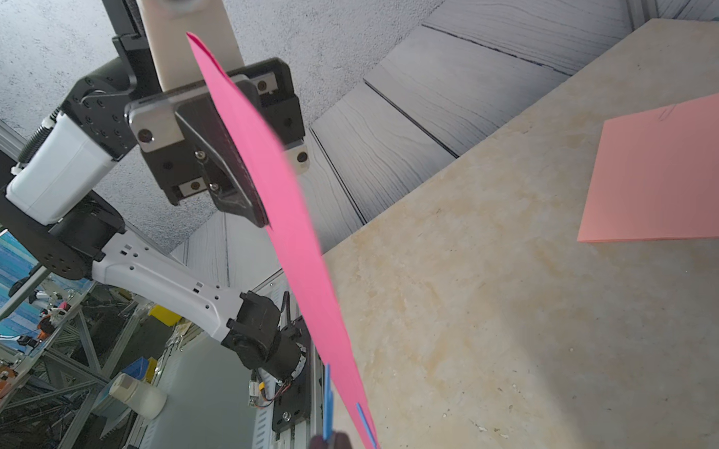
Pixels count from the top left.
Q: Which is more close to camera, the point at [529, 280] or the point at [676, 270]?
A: I'd say the point at [676, 270].
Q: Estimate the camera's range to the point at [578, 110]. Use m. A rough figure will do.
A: The point at [578, 110] sits about 0.56 metres away.
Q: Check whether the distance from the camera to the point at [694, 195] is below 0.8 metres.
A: yes
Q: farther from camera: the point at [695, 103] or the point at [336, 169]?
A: The point at [336, 169] sits farther back.
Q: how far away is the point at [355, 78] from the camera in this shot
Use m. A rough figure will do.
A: 0.64 metres from the camera.
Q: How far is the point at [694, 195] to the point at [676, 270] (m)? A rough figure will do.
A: 0.09 metres or so.
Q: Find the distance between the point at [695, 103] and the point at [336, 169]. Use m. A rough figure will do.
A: Looks like 0.51 metres.
